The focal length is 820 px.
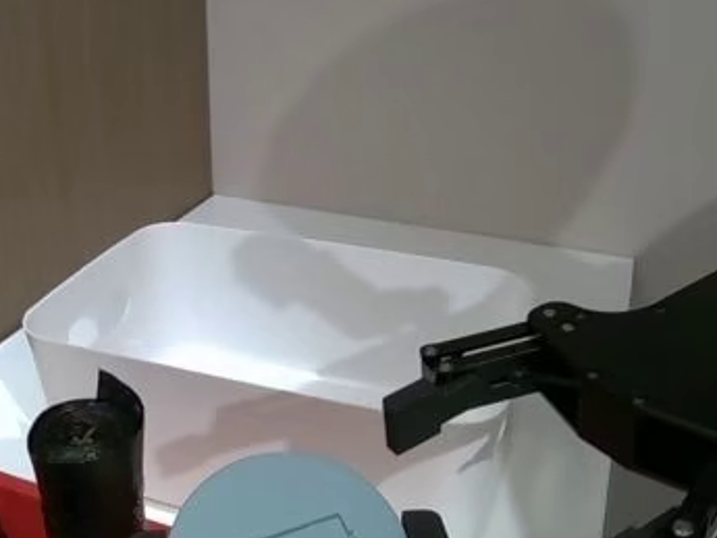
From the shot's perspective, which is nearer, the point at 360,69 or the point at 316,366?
the point at 316,366

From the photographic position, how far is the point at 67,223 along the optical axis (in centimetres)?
74.9

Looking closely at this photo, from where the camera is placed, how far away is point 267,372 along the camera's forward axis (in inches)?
25.72

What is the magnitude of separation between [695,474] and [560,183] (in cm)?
68.3

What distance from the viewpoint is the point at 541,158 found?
0.89 m

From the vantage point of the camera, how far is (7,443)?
0.56 m

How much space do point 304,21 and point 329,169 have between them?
0.17 metres

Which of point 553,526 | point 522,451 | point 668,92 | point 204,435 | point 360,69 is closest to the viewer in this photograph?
point 204,435

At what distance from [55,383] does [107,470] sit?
198 mm

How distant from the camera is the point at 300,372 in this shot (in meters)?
0.66

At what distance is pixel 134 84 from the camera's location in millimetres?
817

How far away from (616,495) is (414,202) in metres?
0.46

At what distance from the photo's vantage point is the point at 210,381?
1.475 feet

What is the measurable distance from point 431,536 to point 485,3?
0.75 metres

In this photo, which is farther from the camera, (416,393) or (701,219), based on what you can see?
(701,219)

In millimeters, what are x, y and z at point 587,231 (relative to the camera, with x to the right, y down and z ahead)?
(239, -39, 905)

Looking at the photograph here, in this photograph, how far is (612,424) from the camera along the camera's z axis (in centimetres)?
25.0

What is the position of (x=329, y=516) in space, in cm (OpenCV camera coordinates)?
(-0.6, 5.2, 17.2)

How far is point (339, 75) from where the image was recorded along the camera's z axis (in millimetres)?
913

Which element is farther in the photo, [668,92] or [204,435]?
[668,92]

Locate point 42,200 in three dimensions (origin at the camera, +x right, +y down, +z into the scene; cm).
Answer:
(-28.4, -6.2, 70.9)

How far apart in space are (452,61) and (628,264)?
0.28m

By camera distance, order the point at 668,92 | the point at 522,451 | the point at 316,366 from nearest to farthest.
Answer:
the point at 522,451, the point at 316,366, the point at 668,92
